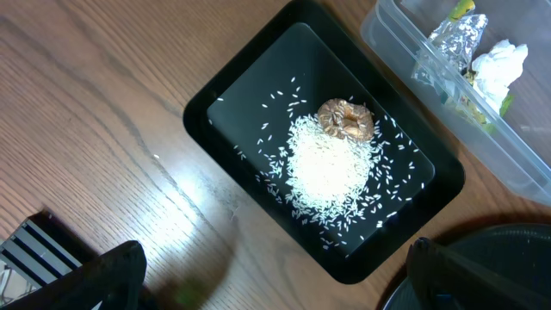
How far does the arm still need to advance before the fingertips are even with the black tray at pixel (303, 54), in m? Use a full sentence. Only counting the approach direction, the black tray at pixel (303, 54) is forward of the fingertip plane by 0.264 m.
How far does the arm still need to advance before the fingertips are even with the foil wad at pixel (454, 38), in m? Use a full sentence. Only counting the approach direction, the foil wad at pixel (454, 38) is forward of the fingertip plane by 0.250 m.
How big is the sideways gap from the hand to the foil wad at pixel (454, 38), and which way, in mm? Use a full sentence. Measured sideways from the fingers, the position of the foil wad at pixel (454, 38) is 188 mm to the right.
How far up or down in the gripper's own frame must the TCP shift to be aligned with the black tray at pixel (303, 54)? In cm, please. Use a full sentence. The up/down offset of the black tray at pixel (303, 54) from the tool axis, in the gripper's own frame, is 3.5 cm up.
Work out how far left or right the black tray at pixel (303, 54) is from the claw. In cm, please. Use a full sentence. The off-center distance of the black tray at pixel (303, 54) from the gripper centerline is 2.9 cm to the right.
